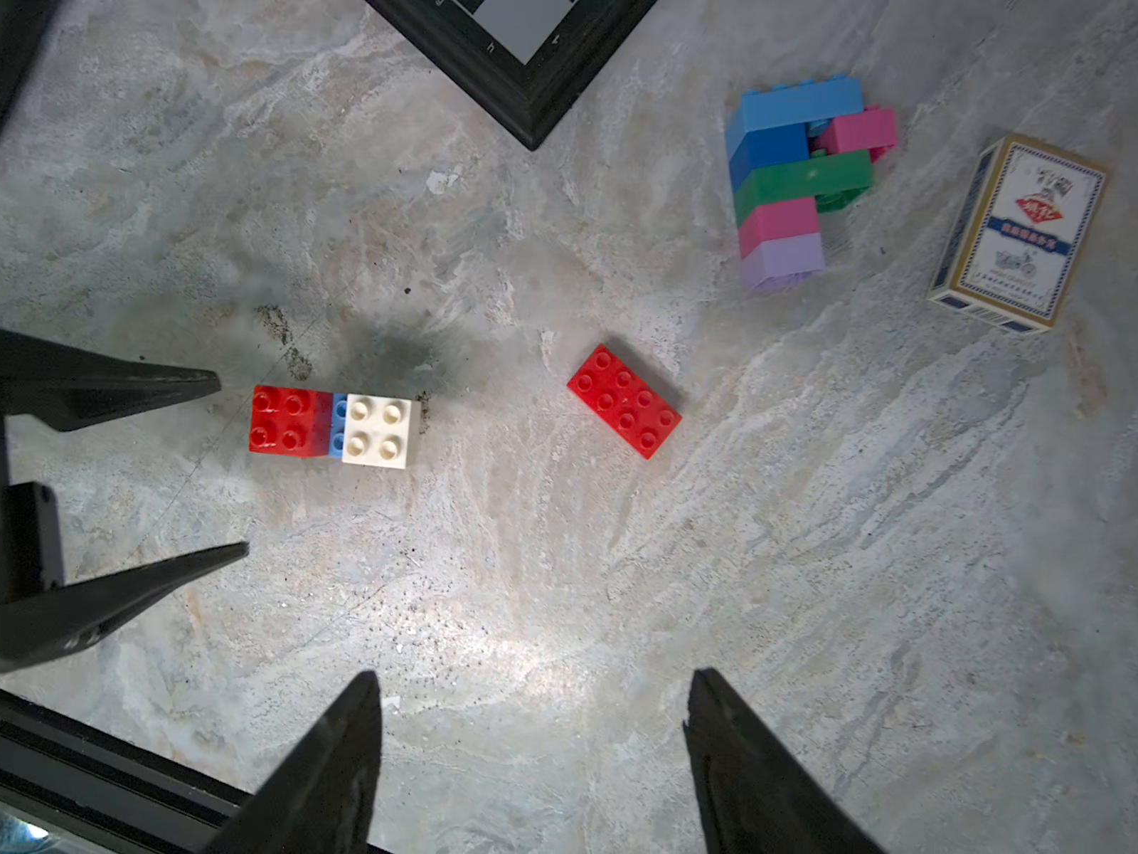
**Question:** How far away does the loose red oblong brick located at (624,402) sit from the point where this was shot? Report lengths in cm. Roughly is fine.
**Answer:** Approximately 28cm.

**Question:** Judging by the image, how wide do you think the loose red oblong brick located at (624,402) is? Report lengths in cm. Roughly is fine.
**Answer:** Approximately 3cm.

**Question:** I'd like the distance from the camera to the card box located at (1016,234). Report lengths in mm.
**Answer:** Approximately 266mm.

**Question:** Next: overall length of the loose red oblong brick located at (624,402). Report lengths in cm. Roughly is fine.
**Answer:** Approximately 6cm.

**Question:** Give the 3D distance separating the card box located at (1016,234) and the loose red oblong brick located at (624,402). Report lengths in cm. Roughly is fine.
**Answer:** Approximately 23cm.

